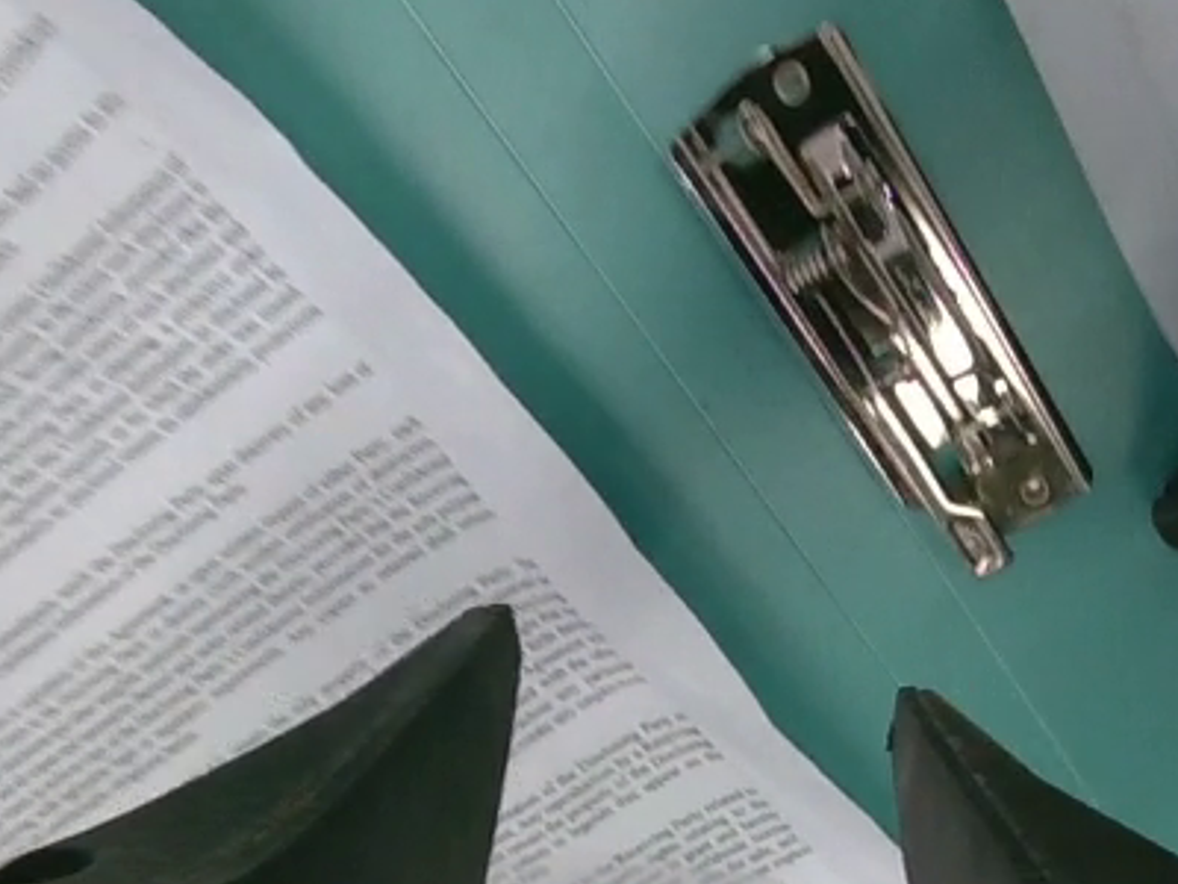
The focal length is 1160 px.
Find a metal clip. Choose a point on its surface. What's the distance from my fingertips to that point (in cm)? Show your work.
Where the fingertips would meet: pixel (691, 711), depth ~ 14.9 cm
Metal clip: pixel (796, 160), depth ~ 19.4 cm
Forward = object depth - fingertip depth = 19.4 - 14.9 = 4.5 cm
Right of the fingertips ~ 1.6 cm
Down from the fingertips ~ -8.7 cm
Total distance = sqrt(forward**2 + right**2 + down**2) = sqrt(4.5**2 + 1.6**2 + (-8.7)**2) = 9.9 cm
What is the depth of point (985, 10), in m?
0.186
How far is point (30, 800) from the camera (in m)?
0.259
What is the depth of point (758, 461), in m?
0.223
